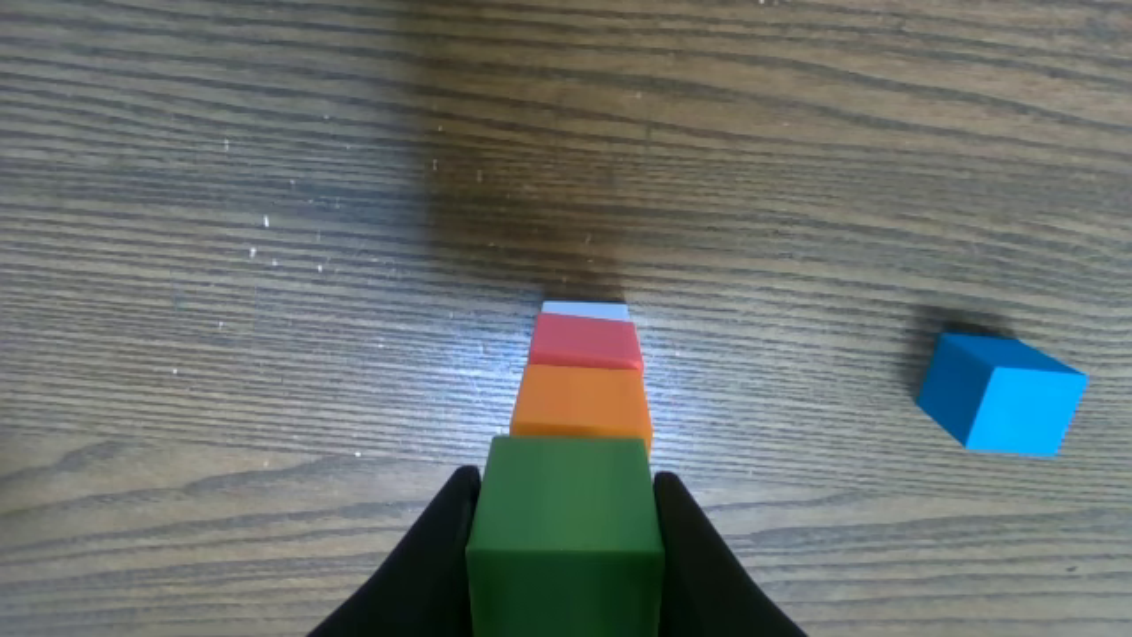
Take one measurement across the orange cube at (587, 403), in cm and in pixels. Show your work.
Actual size ≈ 2.5 cm
Edges: (518, 397), (649, 410)
Apparent size = √((649 - 518)² + (410 - 397)²) = 132 px
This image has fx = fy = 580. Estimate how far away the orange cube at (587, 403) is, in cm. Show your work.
Depth = focal length × actual size / apparent size = 580 × 2.5 / 132 = 11.0 cm
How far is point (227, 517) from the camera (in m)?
0.207
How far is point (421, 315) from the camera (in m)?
0.180
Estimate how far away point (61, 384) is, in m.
0.191
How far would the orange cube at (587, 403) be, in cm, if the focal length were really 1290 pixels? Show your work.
Depth = focal length × actual size / apparent size = 1290 × 2.5 / 132 = 24.4 cm
